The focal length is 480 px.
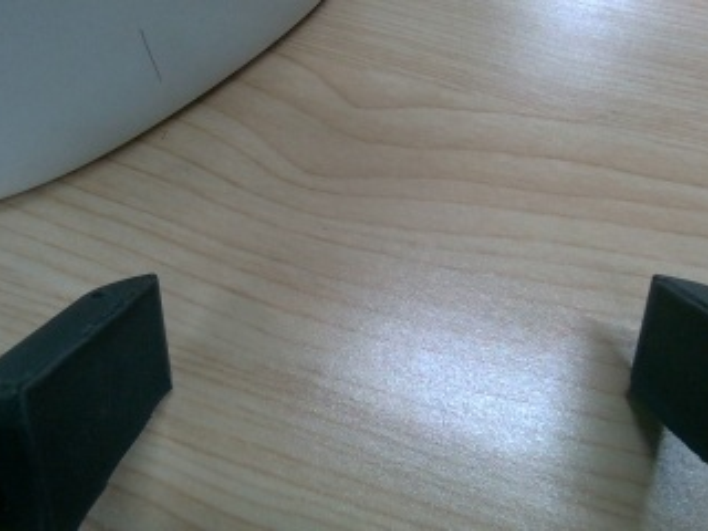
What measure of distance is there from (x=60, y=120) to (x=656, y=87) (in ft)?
0.492

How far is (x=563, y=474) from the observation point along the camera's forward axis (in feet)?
0.292

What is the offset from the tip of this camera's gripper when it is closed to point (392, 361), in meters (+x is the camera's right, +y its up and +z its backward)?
(-0.001, -0.013, 0.014)

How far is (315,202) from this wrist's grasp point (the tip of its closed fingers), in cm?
2.9

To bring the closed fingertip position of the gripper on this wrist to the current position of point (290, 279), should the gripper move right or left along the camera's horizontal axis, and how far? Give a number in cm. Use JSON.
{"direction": "left", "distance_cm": 2.3}

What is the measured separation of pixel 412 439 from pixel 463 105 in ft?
0.284

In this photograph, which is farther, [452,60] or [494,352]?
[452,60]

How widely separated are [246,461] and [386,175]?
7.1 cm

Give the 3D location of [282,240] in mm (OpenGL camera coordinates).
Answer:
(-17, 6, -111)

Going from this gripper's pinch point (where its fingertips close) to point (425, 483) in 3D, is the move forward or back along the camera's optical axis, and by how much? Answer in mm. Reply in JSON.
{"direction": "back", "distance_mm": 24}

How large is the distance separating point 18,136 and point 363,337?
8.4 cm

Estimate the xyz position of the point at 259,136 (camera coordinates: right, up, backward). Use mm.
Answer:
(-24, 34, -124)

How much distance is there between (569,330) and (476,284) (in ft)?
0.070

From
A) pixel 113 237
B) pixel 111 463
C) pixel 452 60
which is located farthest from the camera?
pixel 452 60

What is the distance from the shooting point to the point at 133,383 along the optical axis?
2.91 inches

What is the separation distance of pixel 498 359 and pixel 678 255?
50 mm

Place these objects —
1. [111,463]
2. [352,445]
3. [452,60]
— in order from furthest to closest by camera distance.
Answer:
[452,60]
[352,445]
[111,463]

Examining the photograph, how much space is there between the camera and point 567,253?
109 mm

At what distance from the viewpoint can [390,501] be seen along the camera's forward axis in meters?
0.087

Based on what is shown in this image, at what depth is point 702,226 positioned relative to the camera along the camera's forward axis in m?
0.112

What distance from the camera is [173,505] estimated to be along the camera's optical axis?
87 millimetres

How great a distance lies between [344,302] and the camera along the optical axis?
105mm

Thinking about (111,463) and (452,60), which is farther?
(452,60)

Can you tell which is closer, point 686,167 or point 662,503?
point 662,503

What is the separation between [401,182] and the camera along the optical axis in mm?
118

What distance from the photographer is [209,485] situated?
0.291 feet

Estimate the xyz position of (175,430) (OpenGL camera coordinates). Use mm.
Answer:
(-34, -32, -93)
